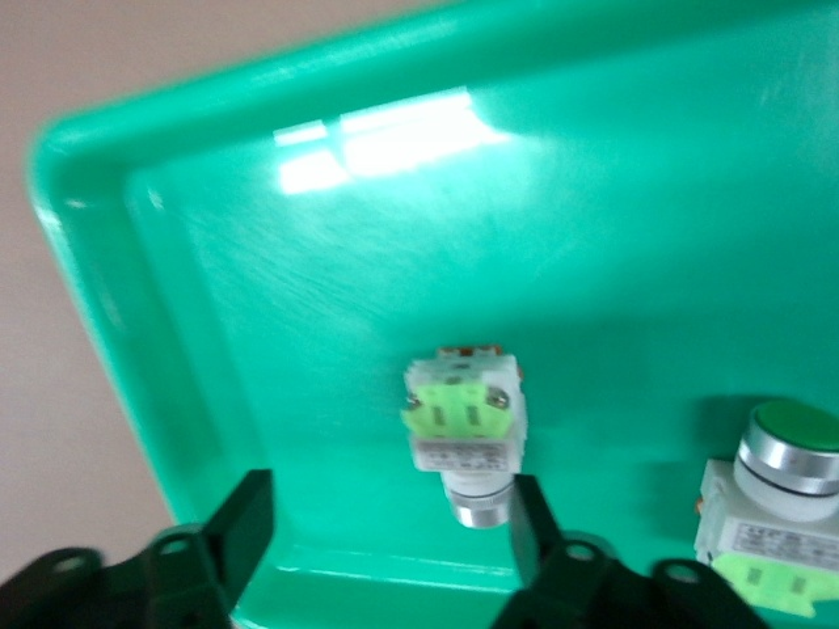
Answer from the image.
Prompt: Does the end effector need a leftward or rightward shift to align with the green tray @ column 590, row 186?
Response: right

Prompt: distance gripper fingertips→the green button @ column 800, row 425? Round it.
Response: around 13 cm

